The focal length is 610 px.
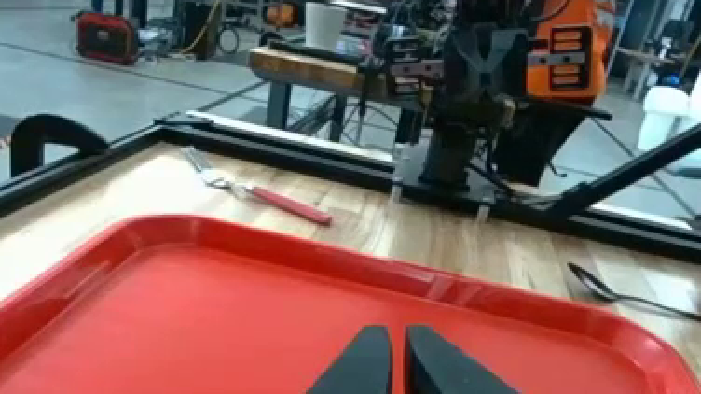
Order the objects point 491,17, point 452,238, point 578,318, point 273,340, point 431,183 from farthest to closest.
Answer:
point 431,183 > point 452,238 > point 491,17 > point 578,318 > point 273,340

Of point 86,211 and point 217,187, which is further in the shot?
point 217,187

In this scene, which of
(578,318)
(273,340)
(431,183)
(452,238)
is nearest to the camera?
(273,340)

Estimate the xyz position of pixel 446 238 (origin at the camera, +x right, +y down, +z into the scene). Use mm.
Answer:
(104, 46, 658)

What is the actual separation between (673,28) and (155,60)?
4234 mm

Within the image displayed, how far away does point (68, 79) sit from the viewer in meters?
4.601

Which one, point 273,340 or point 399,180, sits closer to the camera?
point 273,340

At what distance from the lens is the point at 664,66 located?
14.976 ft

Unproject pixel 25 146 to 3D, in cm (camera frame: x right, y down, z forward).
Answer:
(-33.8, -5.1, 62.9)

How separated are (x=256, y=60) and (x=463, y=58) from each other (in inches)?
55.96

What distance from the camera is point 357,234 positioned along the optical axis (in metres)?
0.625

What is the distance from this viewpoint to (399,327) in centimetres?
46.0

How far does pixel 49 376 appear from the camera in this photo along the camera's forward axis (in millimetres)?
333

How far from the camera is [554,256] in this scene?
0.662 metres

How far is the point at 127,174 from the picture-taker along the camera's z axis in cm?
66.3

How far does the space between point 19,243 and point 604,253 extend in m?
0.608

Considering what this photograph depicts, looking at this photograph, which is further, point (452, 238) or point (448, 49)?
point (452, 238)

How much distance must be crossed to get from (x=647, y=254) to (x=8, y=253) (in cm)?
67.8

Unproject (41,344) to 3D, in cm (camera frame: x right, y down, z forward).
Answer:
(-18.9, 9.0, 36.0)

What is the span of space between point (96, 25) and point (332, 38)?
391.1cm

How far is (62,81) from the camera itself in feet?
14.791

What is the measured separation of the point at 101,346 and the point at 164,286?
89 mm

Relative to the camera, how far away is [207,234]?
0.532 metres
